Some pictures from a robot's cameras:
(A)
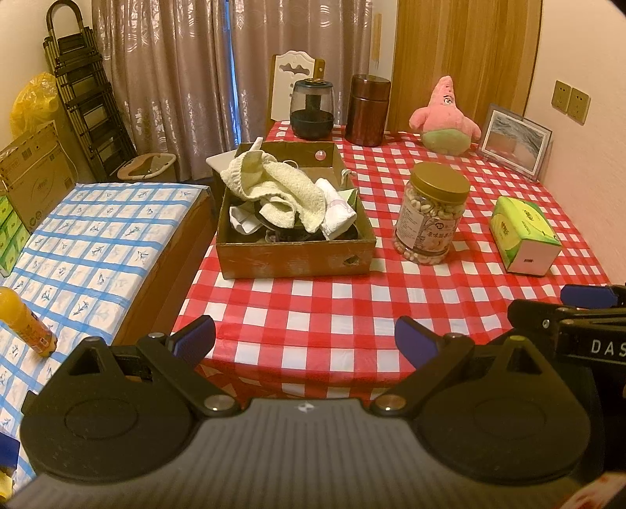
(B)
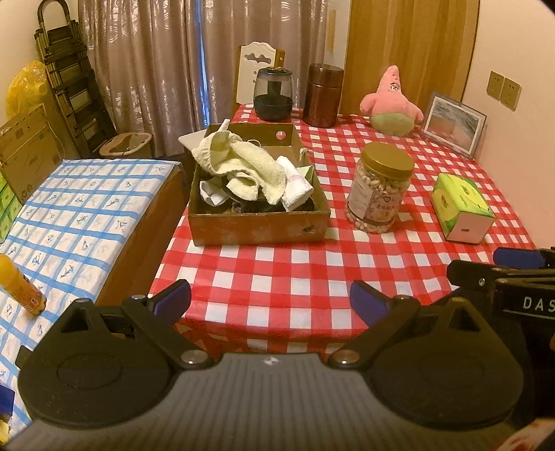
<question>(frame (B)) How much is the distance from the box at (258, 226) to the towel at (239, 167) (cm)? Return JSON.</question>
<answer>{"result_cm": 11.1}</answer>
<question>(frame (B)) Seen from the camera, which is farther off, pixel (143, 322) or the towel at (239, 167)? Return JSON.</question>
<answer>{"result": "towel at (239, 167)"}</answer>
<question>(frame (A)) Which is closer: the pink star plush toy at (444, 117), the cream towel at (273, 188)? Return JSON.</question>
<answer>{"result": "cream towel"}</answer>
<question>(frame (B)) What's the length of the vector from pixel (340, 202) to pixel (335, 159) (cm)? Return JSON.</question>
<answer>{"result_cm": 17.4}</answer>
